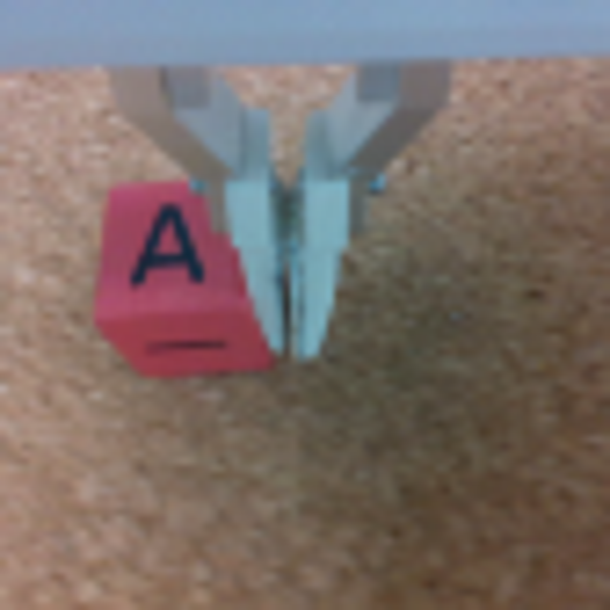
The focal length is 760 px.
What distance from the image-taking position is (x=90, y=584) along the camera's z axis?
171mm

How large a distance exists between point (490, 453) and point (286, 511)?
0.158 ft

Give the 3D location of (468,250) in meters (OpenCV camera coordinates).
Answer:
(0.041, -0.015, 0.200)

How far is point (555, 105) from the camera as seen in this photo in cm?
21.9

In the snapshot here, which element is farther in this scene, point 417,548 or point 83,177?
point 83,177

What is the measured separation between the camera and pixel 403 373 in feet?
0.61

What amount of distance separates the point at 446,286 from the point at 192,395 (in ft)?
0.23

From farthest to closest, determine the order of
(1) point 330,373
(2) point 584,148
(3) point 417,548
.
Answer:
(2) point 584,148 → (1) point 330,373 → (3) point 417,548

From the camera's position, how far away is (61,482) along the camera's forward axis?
0.598ft

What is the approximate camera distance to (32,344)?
200 mm

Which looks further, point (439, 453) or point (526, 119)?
point (526, 119)

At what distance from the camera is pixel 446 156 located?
21.4cm

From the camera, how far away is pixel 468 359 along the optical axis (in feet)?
0.61

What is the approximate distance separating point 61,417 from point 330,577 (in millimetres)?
77

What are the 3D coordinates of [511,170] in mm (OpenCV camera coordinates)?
(55, -37, 210)

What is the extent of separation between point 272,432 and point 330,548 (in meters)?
0.03

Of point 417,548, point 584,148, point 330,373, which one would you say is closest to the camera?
point 417,548

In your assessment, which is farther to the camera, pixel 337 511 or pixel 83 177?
pixel 83 177

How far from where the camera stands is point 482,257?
19.9 cm

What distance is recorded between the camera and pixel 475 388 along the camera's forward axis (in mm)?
183

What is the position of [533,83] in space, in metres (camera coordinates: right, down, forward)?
(0.064, -0.065, 0.223)

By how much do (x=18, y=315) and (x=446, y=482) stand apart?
119 mm

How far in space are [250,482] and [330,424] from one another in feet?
0.08
